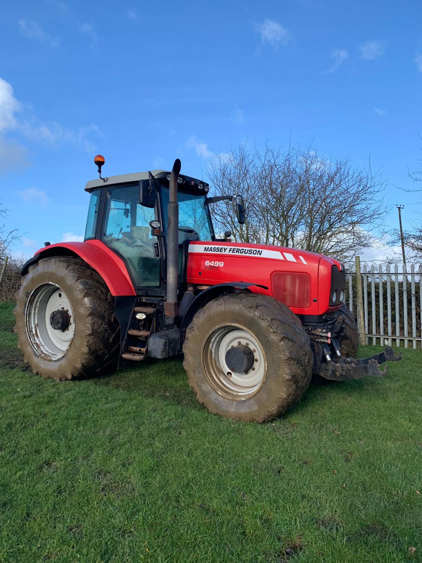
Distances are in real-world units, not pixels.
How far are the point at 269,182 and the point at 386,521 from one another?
9.77 metres

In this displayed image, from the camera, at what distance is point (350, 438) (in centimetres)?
323

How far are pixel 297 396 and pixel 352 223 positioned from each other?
26.2 ft

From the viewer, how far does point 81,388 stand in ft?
14.6

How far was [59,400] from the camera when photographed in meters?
4.02

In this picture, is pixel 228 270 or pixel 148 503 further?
pixel 228 270

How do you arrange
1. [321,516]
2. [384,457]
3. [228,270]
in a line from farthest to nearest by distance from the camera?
[228,270], [384,457], [321,516]

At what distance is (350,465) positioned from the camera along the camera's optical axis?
2766 millimetres

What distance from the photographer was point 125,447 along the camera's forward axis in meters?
2.99

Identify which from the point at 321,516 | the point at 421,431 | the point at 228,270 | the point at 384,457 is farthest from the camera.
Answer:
the point at 228,270

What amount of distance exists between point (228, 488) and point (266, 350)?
51.8 inches

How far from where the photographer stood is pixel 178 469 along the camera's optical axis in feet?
8.80

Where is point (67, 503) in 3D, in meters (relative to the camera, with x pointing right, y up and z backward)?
(-0.84, -1.30, -2.30)

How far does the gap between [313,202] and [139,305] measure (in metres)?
7.25

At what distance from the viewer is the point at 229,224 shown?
36.4ft

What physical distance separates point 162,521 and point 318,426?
5.89 ft

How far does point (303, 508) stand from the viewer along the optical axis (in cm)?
226

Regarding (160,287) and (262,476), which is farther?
(160,287)

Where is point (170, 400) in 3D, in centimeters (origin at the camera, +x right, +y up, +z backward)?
(-43, -125, -414)

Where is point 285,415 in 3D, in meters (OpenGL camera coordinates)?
(0.70, -1.27, -3.72)

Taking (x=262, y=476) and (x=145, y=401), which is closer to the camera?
(x=262, y=476)

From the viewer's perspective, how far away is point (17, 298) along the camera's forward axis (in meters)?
5.43

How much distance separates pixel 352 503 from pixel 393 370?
3937mm
